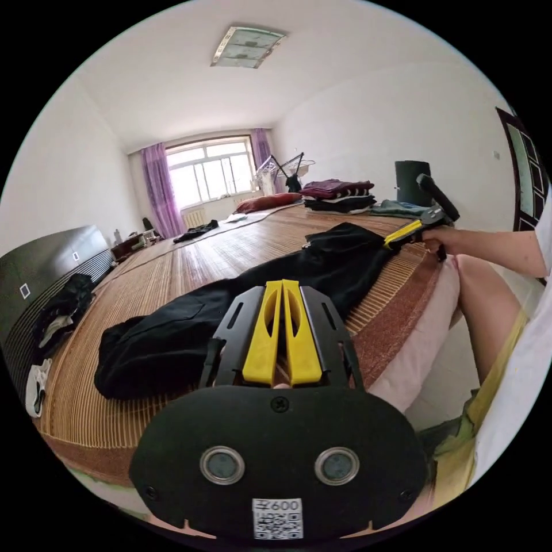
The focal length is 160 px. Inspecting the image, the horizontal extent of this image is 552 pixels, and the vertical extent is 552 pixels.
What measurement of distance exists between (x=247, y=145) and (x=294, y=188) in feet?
9.802

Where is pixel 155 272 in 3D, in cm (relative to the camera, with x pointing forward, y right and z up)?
(77.0, -71.5, 4.0)

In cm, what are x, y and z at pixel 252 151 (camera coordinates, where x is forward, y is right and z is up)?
(444.2, -91.9, 432.6)

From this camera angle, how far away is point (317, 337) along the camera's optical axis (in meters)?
0.078

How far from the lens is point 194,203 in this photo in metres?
4.395

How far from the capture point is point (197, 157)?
12.635 ft

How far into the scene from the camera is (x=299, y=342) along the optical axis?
77mm

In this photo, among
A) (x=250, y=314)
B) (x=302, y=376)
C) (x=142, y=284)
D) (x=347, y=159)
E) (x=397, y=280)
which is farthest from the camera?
(x=347, y=159)

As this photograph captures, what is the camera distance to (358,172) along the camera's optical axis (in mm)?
2785

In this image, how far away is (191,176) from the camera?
13.214ft

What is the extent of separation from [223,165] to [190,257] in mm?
5205

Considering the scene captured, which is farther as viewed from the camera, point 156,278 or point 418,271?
point 156,278

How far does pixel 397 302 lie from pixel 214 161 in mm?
5961

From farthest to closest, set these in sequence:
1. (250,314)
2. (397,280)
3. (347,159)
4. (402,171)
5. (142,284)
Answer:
(347,159) > (402,171) > (142,284) > (397,280) > (250,314)

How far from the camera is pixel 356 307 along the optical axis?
306 millimetres

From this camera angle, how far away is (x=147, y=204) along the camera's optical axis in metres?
3.539

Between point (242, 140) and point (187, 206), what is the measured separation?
2.896m

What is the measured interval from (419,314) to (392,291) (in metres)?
0.083

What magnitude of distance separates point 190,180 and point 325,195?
506.2 cm

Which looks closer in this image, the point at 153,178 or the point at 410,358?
the point at 410,358

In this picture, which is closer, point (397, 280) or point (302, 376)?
point (302, 376)

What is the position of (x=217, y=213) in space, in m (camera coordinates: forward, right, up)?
(4.793, -2.043, 2.154)

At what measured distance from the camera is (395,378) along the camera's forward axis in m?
0.185
